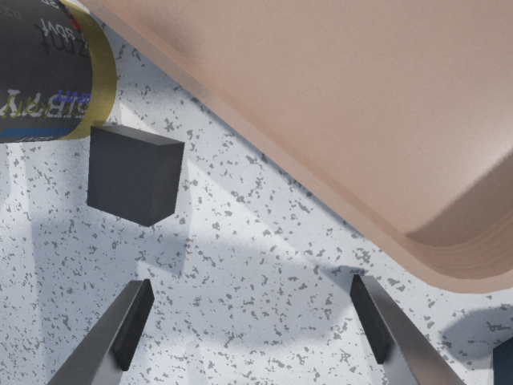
the block approach depth from the jaw tips:
0.02 meters
finger alignment to point (306, 20):
0.02 meters to the right / 0.10 meters up
fingertips to point (200, 384):
0.09 meters
the block side relative to gripper (left/right):
left
